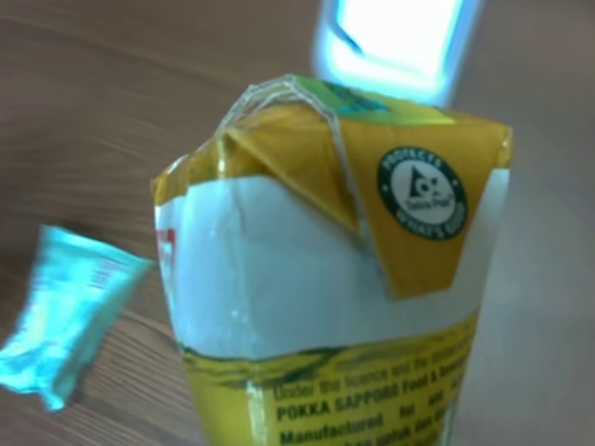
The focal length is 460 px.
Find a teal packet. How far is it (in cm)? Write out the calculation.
Pixel: (87, 274)
Edge pixels: (25, 393), (98, 242)
Apparent size = √((98 − 25)² + (393 − 242)²) = 168 px
Real size ≈ 12.4 cm
Depth = focal length × real size ÷ apparent size = 460 × 12.4 ÷ 168 = 34.0 cm
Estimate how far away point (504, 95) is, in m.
0.38
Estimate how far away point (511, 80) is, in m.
0.38
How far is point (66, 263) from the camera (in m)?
0.36
